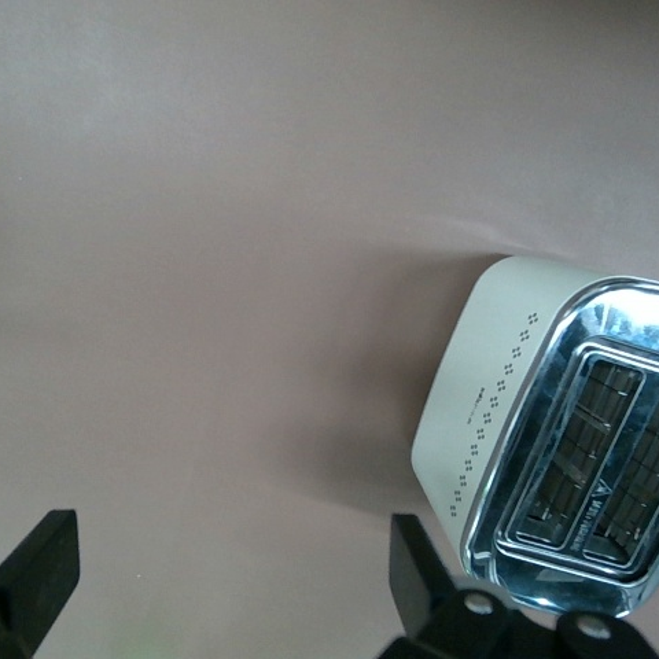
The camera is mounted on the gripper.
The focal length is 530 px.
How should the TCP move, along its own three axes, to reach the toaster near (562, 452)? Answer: right 22.0 centimetres; down 5.2 centimetres; forward 20.9 centimetres
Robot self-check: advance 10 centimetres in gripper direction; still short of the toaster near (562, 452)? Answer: yes
